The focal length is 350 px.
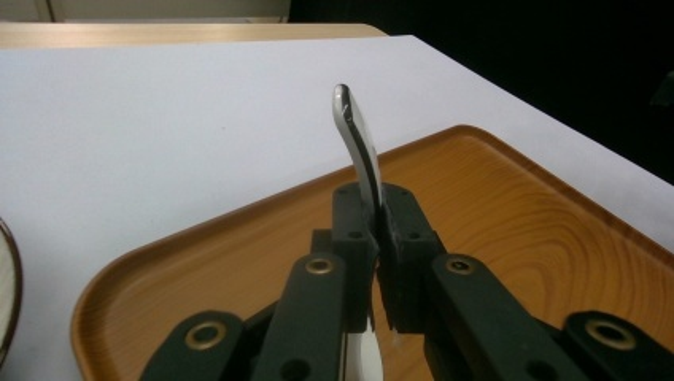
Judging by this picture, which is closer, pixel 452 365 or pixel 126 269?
pixel 452 365

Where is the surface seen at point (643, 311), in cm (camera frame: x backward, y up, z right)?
(-24.4, -8.6, 21.8)

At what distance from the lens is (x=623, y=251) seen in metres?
0.293

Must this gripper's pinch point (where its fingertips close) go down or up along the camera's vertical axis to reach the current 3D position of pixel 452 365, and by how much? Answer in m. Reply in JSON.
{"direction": "down", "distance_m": 0.027}

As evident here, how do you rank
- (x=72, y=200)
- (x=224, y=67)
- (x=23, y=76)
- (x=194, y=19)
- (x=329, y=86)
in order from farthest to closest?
1. (x=194, y=19)
2. (x=329, y=86)
3. (x=224, y=67)
4. (x=23, y=76)
5. (x=72, y=200)

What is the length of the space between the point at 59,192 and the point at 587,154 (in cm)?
53.7

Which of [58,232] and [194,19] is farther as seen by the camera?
[194,19]

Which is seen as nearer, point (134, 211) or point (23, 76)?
point (134, 211)

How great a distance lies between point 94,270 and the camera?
0.536ft

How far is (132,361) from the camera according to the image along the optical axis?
5.43 inches

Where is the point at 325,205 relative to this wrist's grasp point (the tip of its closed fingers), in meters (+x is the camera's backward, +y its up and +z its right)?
(-0.120, -0.002, -0.018)

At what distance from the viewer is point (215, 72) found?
0.328 metres

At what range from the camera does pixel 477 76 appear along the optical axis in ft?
1.785

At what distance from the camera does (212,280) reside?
173 mm

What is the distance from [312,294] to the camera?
6.3cm

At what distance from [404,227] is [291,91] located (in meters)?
0.288

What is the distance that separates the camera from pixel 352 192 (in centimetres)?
10.7

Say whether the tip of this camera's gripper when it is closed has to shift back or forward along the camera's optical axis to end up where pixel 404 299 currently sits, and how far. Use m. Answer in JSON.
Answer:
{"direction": "back", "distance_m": 0.033}

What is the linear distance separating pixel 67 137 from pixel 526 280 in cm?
31.7

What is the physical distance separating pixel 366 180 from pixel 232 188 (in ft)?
0.512

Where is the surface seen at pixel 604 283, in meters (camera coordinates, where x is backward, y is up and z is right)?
(-0.255, -0.069, 0.199)

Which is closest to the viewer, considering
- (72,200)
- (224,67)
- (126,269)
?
(126,269)

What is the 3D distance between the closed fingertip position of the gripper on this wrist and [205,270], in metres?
0.104

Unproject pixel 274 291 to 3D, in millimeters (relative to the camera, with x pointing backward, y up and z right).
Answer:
(-178, -52, -33)

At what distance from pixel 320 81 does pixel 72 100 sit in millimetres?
223

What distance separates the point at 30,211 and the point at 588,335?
9.12 inches

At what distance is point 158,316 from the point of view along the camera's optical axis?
15.3 centimetres
